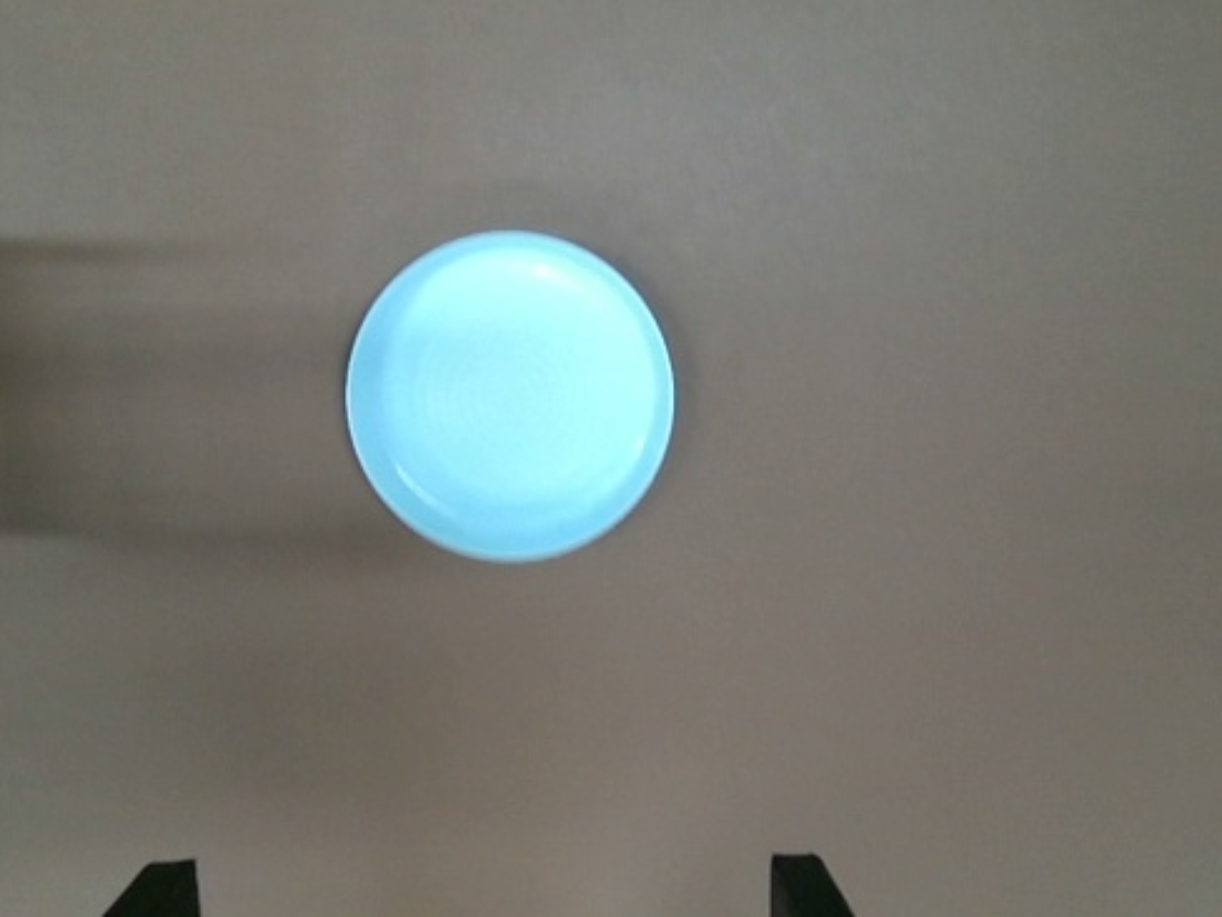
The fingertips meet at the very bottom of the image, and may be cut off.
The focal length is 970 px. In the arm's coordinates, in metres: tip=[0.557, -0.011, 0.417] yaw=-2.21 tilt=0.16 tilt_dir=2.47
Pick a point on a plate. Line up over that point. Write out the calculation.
Plate: pixel (512, 394)
Going straight down, the gripper lands at: (527, 429)
Error right in the picture ≈ -0.008 m
Error up in the picture ≈ 0.020 m
Picture right, in the arm's axes = (cos(yaw), sin(yaw)) = (cos(-2.21), sin(-2.21)) = (-0.597, -0.803)
Picture up, in the arm's axes = (-sin(yaw), cos(yaw)) = (0.803, -0.597)
Move = error right × picture right + error up × picture up = -0.008 × (-0.597, -0.803) + 0.020 × (0.803, -0.597) = (0.021, -0.006) m
Goal = tip + move = (0.557, -0.011) + (0.021, -0.006) = (0.578, -0.017) m
Distance to move = √(0.021² + (-0.006)²) = 0.022 m
Lined up before the move (within 0.02 m)? 0.022 ≥ 0.02, so no
